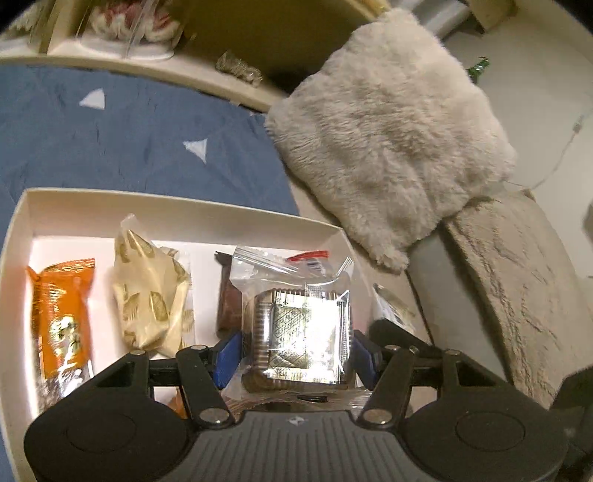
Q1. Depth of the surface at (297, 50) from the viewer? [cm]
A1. The camera is 55.2 cm from the surface at (297, 50).

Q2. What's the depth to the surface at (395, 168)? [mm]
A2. It's about 355 mm away.

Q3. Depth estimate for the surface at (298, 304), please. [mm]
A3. I'd say 135 mm.

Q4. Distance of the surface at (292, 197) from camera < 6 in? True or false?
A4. False.

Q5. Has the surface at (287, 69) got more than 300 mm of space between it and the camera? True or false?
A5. True.

